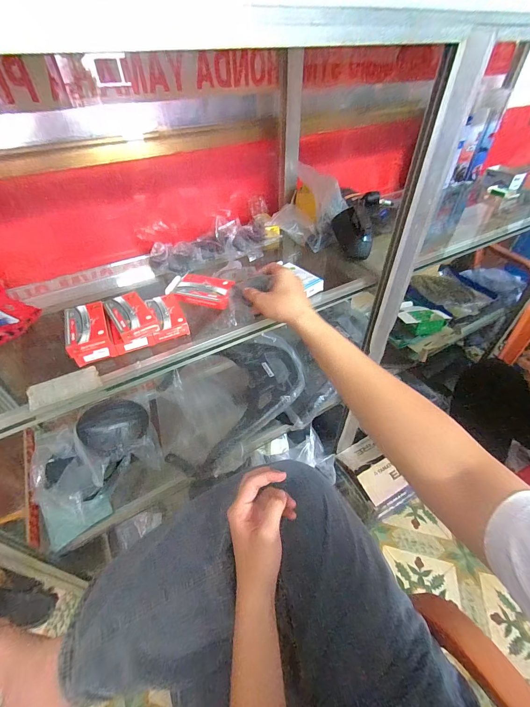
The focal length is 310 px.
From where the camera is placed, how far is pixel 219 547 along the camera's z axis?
40.0cm

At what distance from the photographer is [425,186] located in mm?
455

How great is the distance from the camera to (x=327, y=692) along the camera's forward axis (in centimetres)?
37.0

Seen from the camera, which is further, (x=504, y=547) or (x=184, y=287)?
(x=184, y=287)

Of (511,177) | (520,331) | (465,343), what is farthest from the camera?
(465,343)

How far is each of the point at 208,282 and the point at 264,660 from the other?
521 mm

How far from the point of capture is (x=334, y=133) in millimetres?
770

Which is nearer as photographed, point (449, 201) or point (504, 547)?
point (504, 547)

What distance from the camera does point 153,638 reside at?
38.9cm

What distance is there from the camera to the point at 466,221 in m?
1.16

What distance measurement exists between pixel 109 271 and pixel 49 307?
0.475ft

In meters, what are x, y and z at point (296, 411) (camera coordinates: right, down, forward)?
(0.081, 0.149, 0.783)

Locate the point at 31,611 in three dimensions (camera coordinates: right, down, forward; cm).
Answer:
(-66.5, 73.6, 87.3)

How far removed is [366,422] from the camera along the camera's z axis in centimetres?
37.8

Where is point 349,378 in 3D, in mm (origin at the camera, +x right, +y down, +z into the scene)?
(107, 31, 385)

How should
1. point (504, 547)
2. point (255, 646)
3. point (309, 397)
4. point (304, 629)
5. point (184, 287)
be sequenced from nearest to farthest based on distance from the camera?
point (504, 547), point (255, 646), point (304, 629), point (184, 287), point (309, 397)

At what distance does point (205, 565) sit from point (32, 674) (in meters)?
0.28

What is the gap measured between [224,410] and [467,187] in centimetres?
107.7

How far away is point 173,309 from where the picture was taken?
51.4cm

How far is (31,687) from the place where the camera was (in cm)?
40.4

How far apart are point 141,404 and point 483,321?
4.405 feet

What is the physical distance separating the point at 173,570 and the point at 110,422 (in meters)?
0.45

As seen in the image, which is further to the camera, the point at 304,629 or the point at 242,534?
the point at 304,629
